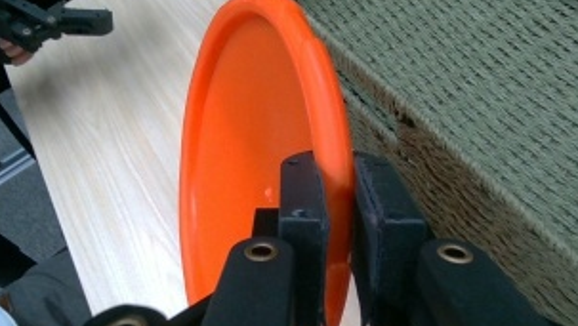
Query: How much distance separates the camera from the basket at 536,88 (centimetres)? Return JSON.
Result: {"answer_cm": 33}
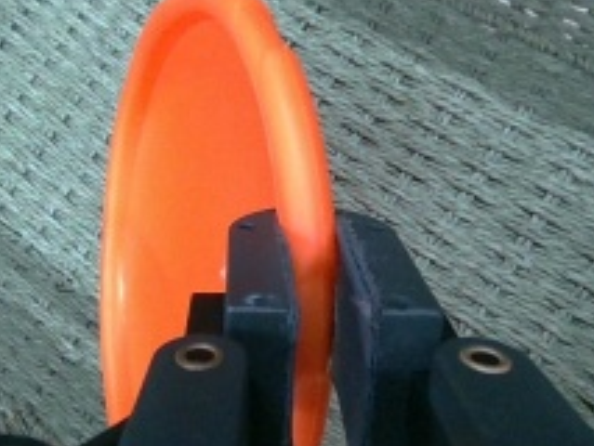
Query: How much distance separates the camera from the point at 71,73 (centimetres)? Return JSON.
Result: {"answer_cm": 28}
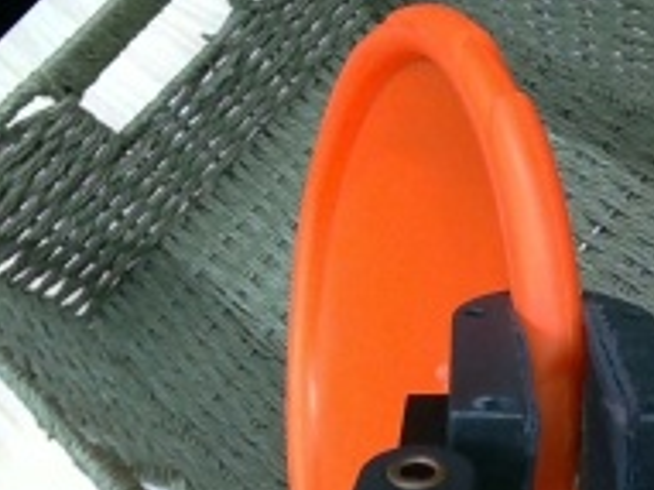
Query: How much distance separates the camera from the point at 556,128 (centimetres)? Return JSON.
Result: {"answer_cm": 35}
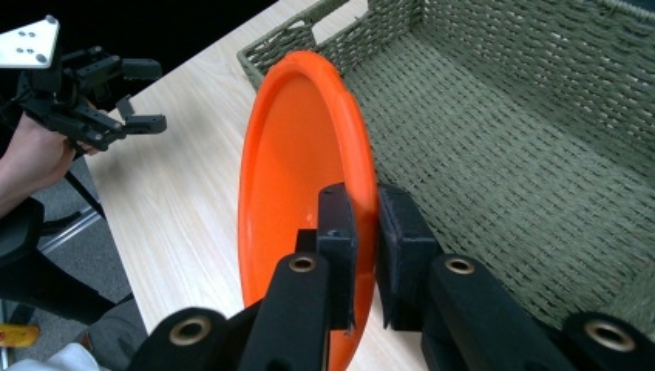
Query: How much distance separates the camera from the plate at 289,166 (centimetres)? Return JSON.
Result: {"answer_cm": 21}
